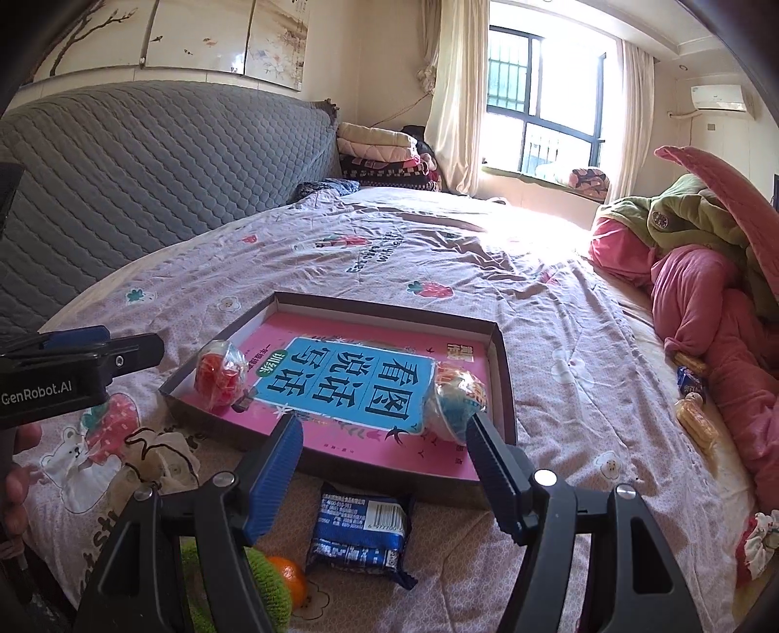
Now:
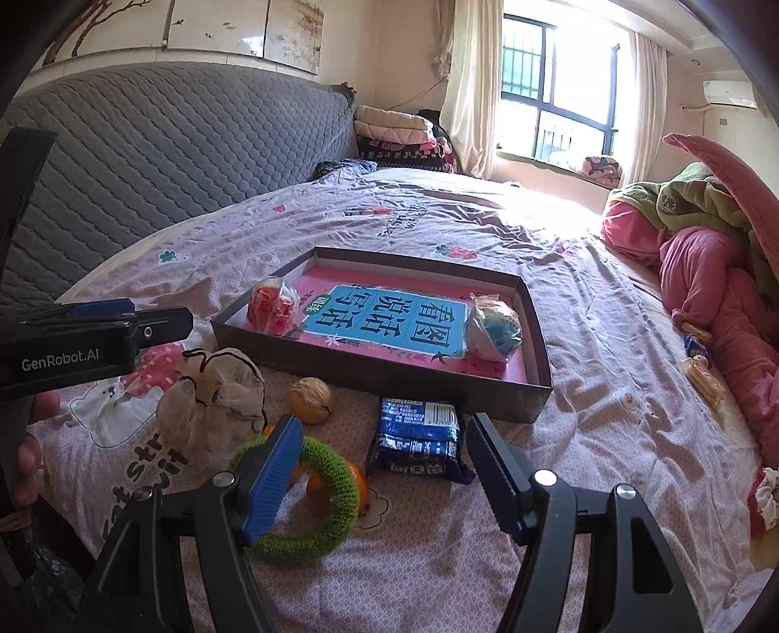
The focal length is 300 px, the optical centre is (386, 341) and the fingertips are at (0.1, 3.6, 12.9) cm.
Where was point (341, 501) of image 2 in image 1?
[273, 608]
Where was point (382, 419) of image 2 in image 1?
[319, 521]
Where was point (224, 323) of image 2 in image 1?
[170, 393]
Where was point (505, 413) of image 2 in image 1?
[463, 502]
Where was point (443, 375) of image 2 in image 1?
[387, 470]
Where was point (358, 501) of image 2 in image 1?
[290, 607]
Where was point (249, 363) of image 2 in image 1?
[184, 455]
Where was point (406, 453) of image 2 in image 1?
[341, 560]
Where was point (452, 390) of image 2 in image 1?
[400, 479]
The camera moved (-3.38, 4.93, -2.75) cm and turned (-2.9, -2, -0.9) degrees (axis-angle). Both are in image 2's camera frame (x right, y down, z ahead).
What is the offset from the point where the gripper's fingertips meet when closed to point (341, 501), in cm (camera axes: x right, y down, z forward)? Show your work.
In image 1: (273, 608)
Lens distortion: too large to triangulate
Estimated depth ~ 13.0 cm
Right of the camera ~ -2.2 cm
Down from the camera ~ 7.8 cm
Offset = (right, down, depth) - fingertips = (-2.2, 7.8, 13.0) - (0.1, 3.6, 12.9) = (-2.3, 4.2, 0.1) cm
Between the fingers? no
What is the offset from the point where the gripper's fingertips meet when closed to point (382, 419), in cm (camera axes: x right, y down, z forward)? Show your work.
In image 1: (319, 521)
Lens distortion: too large to triangulate
Estimated depth ~ 18.7 cm
Right of the camera = (x - centre x) * depth / focal length = (382 - 386) * 18.7 / 300 = -0.2 cm
Down from the camera = (y - centre y) * depth / focal length = (419 - 341) * 18.7 / 300 = 4.9 cm
Offset = (right, down, depth) - fingertips = (-0.2, 4.9, 18.7) - (0.1, 3.6, 12.9) = (-0.3, 1.3, 5.8) cm
Between the fingers? no
